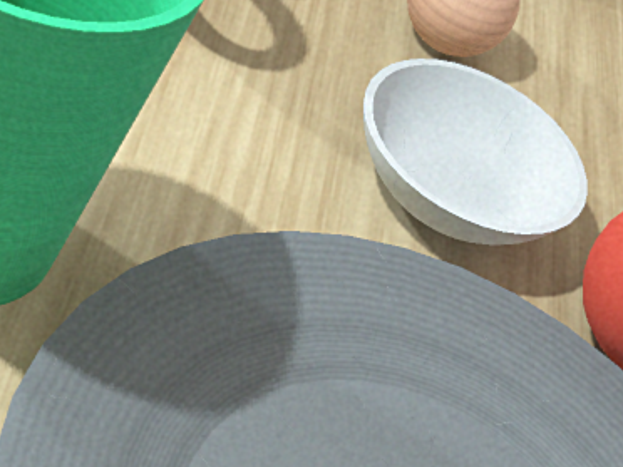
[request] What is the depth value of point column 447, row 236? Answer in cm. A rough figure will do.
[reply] 47 cm.
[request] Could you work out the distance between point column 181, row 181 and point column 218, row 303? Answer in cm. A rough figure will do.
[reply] 6 cm.
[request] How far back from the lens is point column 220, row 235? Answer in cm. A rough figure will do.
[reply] 43 cm.
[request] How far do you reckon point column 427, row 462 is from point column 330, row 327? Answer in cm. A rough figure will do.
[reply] 5 cm.
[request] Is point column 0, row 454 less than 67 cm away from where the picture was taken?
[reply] Yes.
